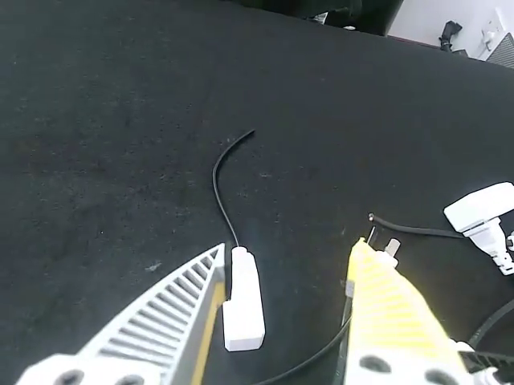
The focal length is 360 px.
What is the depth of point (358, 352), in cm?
7.8
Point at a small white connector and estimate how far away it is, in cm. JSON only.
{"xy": [243, 301], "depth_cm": 19.2}
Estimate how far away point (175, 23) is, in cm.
36.4
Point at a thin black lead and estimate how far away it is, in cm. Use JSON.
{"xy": [215, 180], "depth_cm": 26.1}
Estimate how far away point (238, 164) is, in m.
0.276
